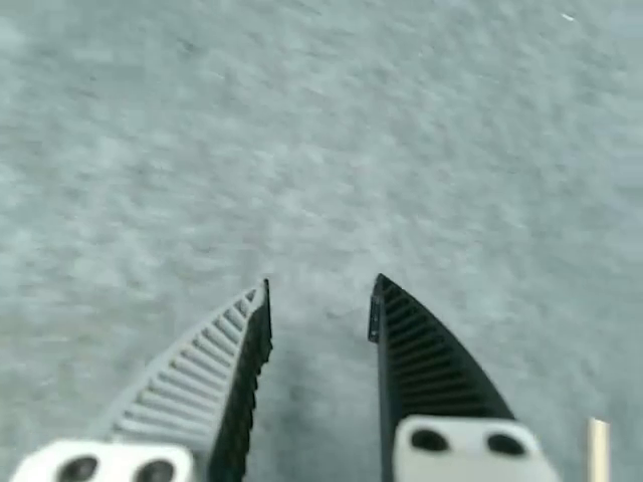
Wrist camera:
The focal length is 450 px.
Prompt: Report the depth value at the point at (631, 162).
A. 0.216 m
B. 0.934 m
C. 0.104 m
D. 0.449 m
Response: A

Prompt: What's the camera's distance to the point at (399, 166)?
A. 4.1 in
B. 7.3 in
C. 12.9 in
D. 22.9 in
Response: B

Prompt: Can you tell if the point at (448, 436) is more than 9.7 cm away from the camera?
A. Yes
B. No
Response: B

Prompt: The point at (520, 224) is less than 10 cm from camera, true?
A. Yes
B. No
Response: B

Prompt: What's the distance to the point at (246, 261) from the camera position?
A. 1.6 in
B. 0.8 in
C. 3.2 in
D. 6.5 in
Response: D

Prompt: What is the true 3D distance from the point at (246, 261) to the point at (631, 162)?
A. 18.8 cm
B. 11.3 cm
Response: A

